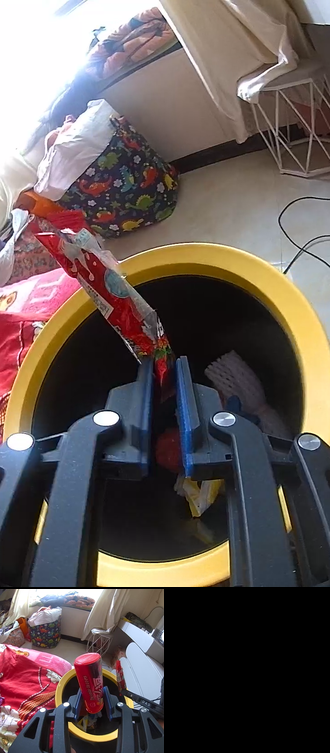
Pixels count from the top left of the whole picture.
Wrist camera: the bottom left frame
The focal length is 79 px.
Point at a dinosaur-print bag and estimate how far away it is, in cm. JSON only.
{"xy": [45, 634], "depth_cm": 85.7}
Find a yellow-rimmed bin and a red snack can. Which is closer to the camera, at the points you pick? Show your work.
Yellow-rimmed bin: pixel (59, 686), depth ≈ 20.5 cm
Red snack can: pixel (89, 681), depth ≈ 8.6 cm
Comparison: 8.6 < 20.5
Closer to the camera: red snack can
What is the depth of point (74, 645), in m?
1.36
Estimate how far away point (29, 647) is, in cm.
95.0
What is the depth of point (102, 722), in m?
0.34
